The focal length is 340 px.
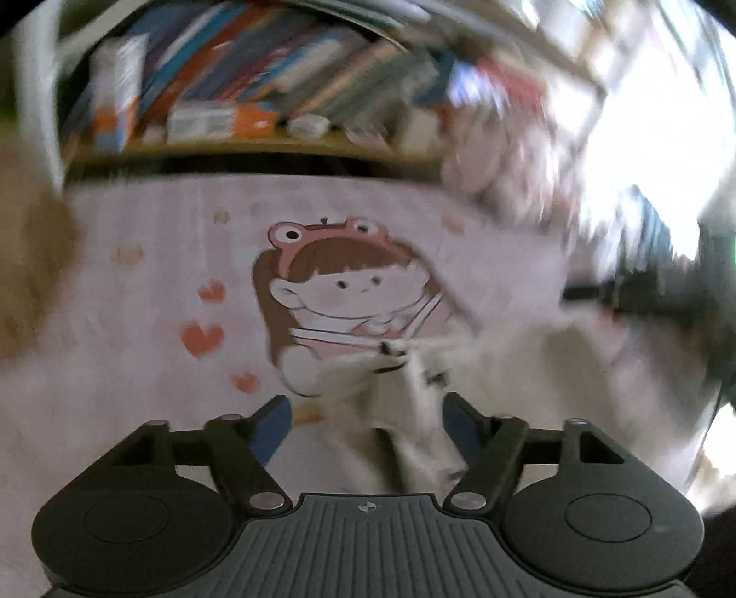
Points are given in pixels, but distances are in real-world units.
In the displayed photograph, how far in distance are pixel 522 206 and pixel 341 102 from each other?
1.133ft

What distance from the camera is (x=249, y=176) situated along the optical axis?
0.434 metres

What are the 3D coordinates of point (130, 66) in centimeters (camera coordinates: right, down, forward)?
(-28.8, -30.0, 25.4)

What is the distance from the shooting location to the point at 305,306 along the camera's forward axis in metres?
0.316

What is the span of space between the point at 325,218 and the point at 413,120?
9.41 inches

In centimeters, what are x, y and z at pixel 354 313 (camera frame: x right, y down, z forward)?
(-1.4, -0.2, 32.7)

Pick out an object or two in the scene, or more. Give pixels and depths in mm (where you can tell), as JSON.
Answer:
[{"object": "cartoon girl", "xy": [341, 294], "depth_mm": 338}, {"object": "pink mat", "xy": [138, 275], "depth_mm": 278}, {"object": "white garment", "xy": [415, 414]}]

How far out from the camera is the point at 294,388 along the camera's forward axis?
25.8 cm

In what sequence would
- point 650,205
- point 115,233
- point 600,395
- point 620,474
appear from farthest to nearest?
1. point 650,205
2. point 600,395
3. point 115,233
4. point 620,474

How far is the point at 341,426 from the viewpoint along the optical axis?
247 millimetres

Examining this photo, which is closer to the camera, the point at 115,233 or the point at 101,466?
the point at 101,466

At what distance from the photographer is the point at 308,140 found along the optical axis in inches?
18.06

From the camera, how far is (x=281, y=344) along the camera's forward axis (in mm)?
281

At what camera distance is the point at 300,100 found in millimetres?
449

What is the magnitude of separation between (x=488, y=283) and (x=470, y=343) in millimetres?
124

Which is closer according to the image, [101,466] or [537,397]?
[101,466]

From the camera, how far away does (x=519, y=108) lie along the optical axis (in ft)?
1.802

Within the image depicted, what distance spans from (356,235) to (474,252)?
171 millimetres
